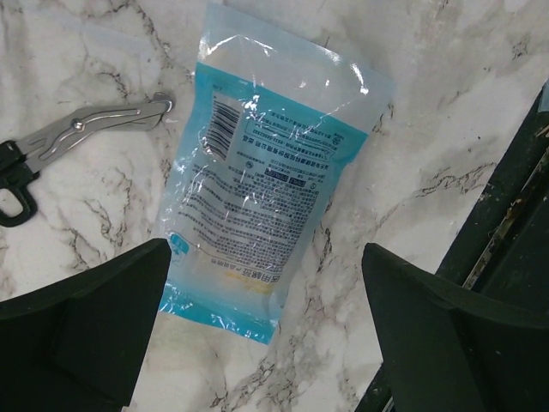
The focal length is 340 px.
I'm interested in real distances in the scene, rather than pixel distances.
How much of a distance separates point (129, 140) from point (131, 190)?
0.030 m

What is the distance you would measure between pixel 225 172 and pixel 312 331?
12.5 cm

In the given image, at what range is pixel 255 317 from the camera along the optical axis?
21.7 centimetres

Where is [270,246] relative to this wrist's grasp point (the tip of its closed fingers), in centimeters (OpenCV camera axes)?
(0.3, 0.2, 4.3)

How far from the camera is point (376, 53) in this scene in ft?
0.529

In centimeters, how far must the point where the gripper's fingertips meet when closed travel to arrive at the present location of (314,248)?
6.2

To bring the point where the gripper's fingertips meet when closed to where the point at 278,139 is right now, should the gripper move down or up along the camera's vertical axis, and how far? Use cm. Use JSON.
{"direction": "up", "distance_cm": 5.3}

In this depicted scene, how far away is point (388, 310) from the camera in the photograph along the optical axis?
11.3 cm

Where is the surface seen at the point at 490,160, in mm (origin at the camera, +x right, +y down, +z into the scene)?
(112, -26, 175)

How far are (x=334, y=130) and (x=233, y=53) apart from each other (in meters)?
0.063

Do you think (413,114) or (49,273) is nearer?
(413,114)

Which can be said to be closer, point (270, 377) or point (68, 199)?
point (68, 199)

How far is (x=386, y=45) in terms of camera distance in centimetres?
16.0

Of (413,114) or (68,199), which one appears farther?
(68,199)

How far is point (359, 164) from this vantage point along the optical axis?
0.182 metres

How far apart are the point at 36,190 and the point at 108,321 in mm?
153

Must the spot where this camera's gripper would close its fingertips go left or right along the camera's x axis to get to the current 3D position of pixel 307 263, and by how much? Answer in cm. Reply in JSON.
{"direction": "right", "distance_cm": 2.5}

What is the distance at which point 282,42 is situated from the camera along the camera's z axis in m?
0.163

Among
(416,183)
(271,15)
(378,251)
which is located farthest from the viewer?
(416,183)

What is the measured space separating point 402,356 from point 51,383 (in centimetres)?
9.2

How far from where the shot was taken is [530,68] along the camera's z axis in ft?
0.517

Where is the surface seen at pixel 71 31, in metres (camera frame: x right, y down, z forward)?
(-0.105, -0.091, 0.170)

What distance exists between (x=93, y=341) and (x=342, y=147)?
13.4 cm

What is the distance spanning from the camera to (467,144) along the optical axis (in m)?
0.173

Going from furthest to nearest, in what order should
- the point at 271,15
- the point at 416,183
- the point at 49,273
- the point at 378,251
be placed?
the point at 49,273, the point at 416,183, the point at 271,15, the point at 378,251

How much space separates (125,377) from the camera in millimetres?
109

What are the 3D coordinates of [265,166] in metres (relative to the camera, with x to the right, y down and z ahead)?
(-0.006, -0.022, 0.168)
